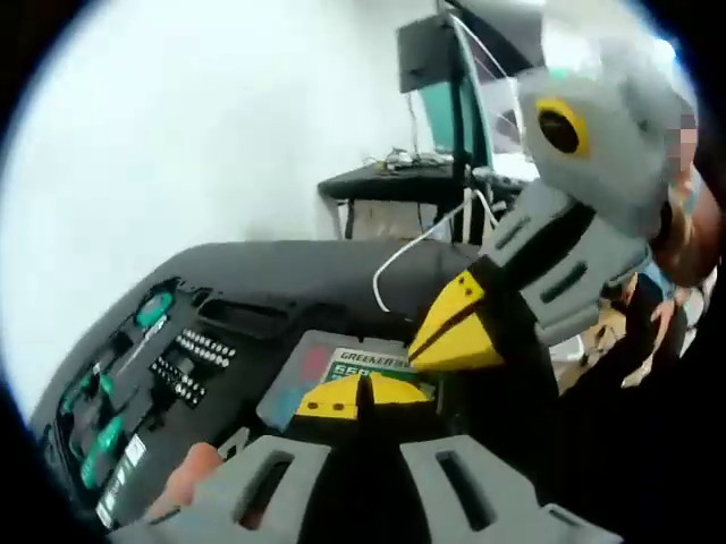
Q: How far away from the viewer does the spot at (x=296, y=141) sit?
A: about 842 mm
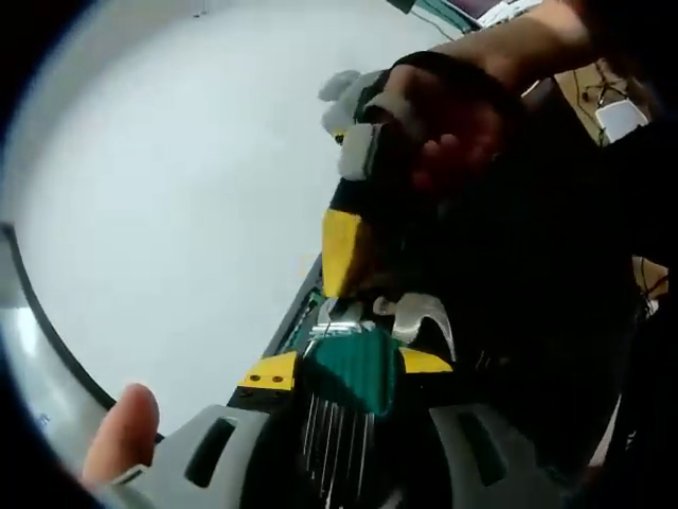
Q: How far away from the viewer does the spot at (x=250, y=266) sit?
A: about 633 mm
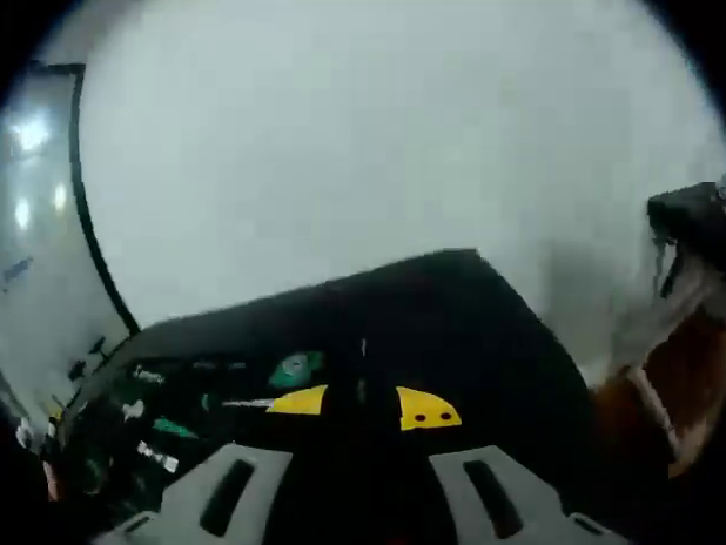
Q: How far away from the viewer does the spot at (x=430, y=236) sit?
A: about 480 mm
